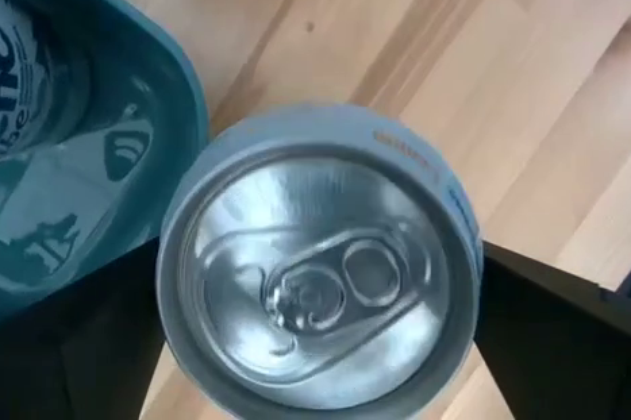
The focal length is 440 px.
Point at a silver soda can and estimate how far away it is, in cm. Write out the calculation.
Pixel: (320, 255)
Opposite edges: (158, 261), (481, 261)
Apparent size = 481 - 158 = 323 px
Physical size ≈ 6.3 cm
Distance = focal length * physical size / apparent size = 440 * 6.3 / 323 = 8.6 cm
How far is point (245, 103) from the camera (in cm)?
19.1
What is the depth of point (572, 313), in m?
0.067
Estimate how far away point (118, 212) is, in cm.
18.7
